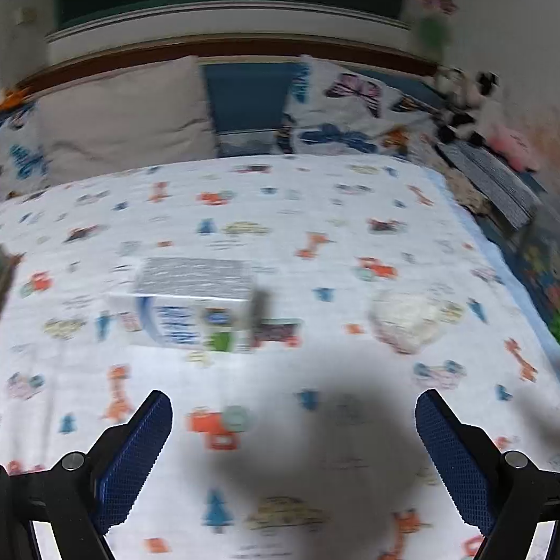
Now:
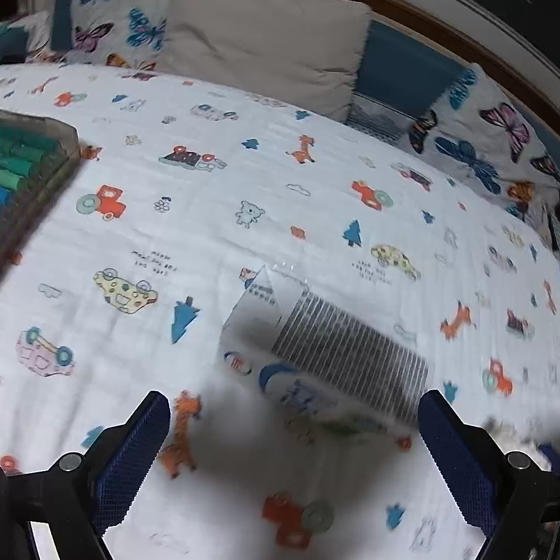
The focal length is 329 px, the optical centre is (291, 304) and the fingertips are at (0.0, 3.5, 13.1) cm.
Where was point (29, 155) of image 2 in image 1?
out of view
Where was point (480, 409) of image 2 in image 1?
[362, 297]
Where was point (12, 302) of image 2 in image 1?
out of view
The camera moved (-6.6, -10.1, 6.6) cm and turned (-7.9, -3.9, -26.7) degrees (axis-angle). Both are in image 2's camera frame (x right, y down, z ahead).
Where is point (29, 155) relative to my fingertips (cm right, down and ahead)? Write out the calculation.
Same point in image 1: out of view, so can't triangulate
Depth ≈ 17.7 cm
Right of the camera ≈ -20.7 cm
Down from the camera ≈ -11.8 cm
From the fingertips = (right, down, depth) - fingertips = (-20.7, -11.8, 17.7) - (0.0, 3.5, 13.1) = (-20.7, -15.3, 4.6) cm
Between the fingers? no
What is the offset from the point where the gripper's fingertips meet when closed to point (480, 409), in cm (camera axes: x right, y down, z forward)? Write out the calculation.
Same point in image 1: (362, 297)
Lens distortion: too large to triangulate
Depth ≈ 23.6 cm
Right of the camera ≈ 16.1 cm
Down from the camera ≈ 9.0 cm
From the fingertips = (right, down, depth) - fingertips = (16.1, 9.0, 23.6) - (0.0, 3.5, 13.1) = (16.1, 5.5, 10.5) cm
Between the fingers? no
